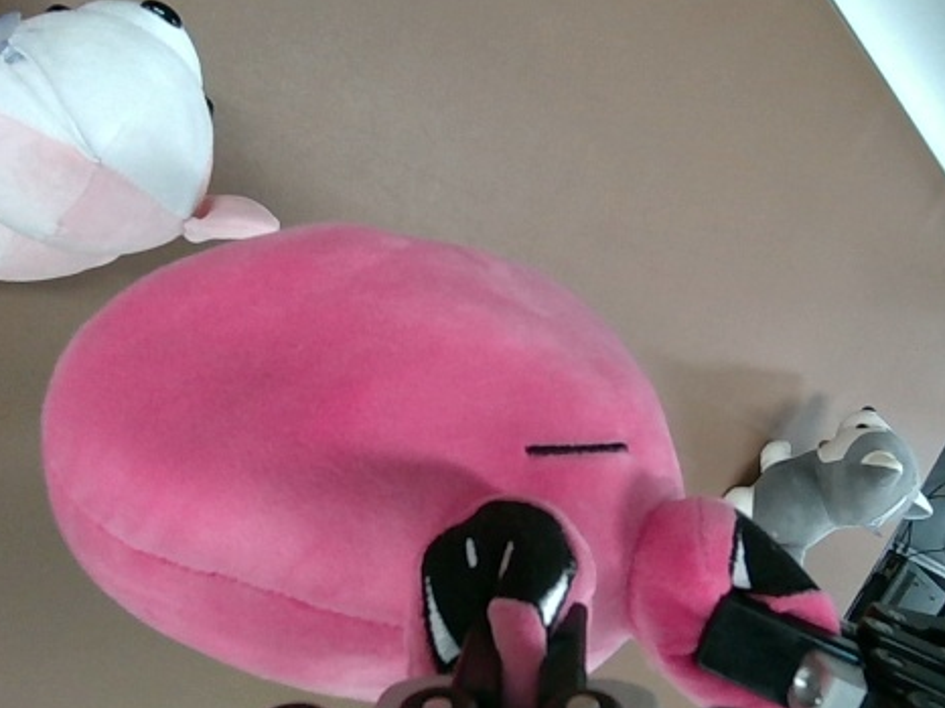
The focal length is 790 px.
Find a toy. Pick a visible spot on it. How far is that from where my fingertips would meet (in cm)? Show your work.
Where the fingertips would meet: at (528, 677), depth ≈ 16.4 cm
Toy: at (329, 433), depth ≈ 19.0 cm
Ahead = object depth - fingertip depth = 19.0 - 16.4 = 2.6 cm
Right of the fingertips ≈ -5.0 cm
Down from the fingertips ≈ -4.9 cm
Total distance = sqrt(ahead^2 + right^2 + down^2) = sqrt(2.6^2 + (-5.0)^2 + (-4.9)^2) = 7.5 cm
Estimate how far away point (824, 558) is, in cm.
103.4
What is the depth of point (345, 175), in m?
0.522
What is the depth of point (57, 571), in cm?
48.9
